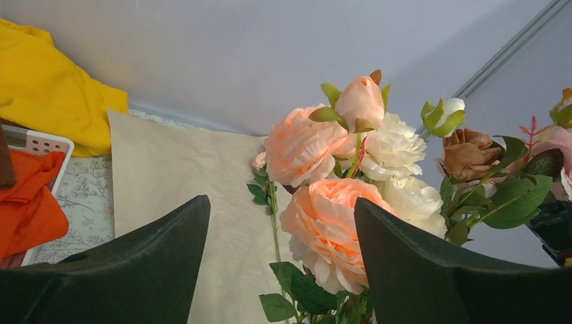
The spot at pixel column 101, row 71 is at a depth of 26.4 in.
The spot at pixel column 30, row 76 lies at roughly 20.3 in from the camera.
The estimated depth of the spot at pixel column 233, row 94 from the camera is 31.3 in.
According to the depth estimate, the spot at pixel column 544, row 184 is 8.2 in from the camera.
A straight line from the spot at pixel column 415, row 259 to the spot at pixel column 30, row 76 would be 27.0 in long.
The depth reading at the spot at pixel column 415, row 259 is 3.2 in.
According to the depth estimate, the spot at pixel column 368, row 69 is 32.6 in from the camera.
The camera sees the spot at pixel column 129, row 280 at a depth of 2.9 in.
